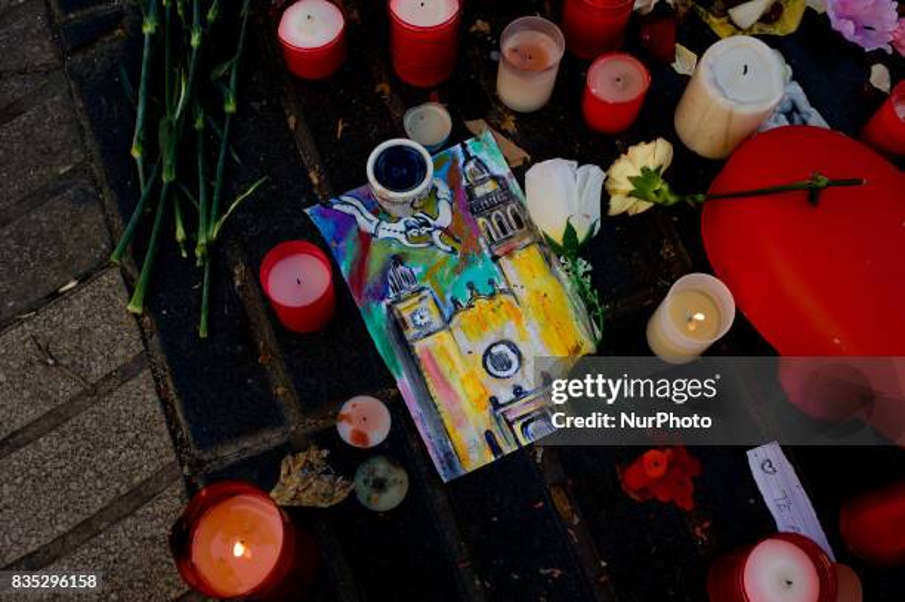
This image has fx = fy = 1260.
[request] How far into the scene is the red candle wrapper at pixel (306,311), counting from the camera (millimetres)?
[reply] 826 mm
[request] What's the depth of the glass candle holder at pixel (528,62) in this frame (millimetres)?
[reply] 880 mm
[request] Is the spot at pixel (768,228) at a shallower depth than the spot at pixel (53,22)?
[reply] yes
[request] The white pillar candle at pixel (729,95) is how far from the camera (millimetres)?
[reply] 854 mm
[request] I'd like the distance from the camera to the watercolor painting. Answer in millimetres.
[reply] 865 mm
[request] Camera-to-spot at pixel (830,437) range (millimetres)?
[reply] 842 mm
